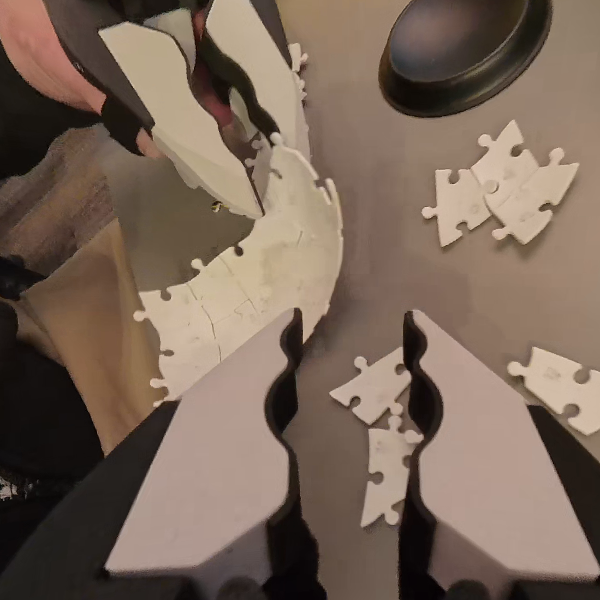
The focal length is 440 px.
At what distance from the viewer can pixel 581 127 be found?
19.2cm

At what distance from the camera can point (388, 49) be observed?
261mm

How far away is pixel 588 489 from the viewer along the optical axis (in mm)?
65

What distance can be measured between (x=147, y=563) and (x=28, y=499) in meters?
0.21

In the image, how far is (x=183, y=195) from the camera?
1.100ft

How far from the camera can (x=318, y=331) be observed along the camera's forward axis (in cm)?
22.7

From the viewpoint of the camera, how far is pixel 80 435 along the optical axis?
283mm

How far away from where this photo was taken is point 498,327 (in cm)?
17.7

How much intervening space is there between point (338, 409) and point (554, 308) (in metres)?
0.10

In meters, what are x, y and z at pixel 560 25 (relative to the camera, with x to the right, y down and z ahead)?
(0.128, -0.131, 0.219)

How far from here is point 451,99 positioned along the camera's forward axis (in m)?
0.23

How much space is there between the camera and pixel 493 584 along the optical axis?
0.182 ft

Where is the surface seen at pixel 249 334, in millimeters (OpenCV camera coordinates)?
(-26, 21, 245)

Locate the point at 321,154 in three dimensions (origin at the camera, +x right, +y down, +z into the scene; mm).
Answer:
(15, -83, 276)
